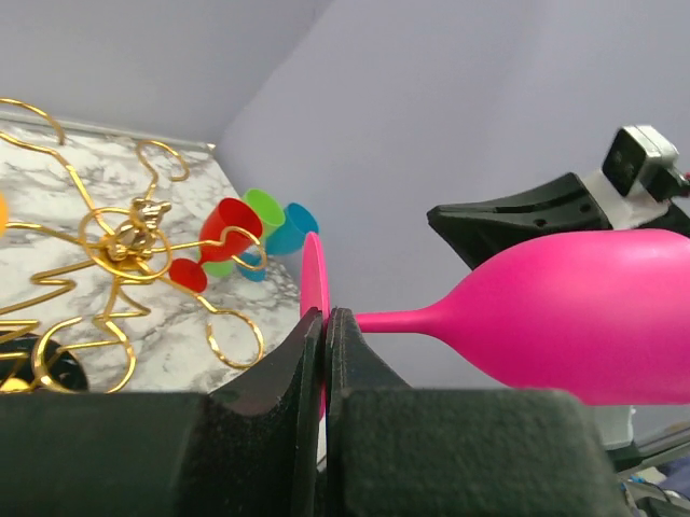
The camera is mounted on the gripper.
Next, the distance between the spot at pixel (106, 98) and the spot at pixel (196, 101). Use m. 0.192
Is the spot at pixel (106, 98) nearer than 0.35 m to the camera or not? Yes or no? No
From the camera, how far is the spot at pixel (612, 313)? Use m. 0.160
